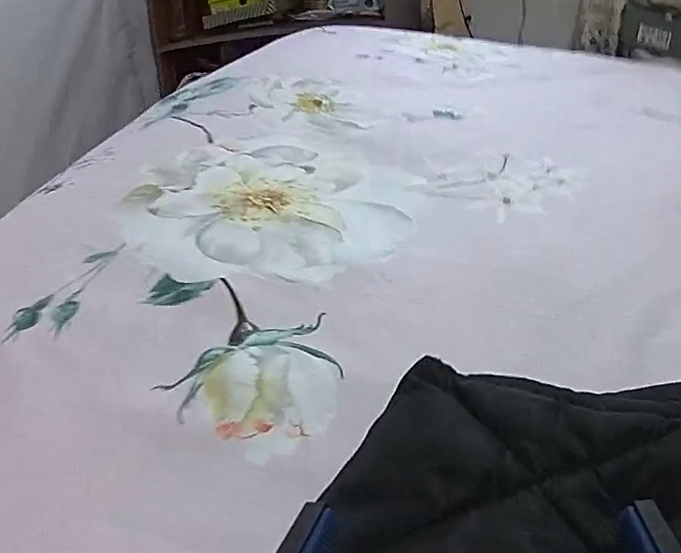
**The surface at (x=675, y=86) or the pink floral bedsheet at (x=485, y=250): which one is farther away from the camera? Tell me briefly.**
The surface at (x=675, y=86), by depth.

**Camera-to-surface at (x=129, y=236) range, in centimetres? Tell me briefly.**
33.3 centimeters, roughly.

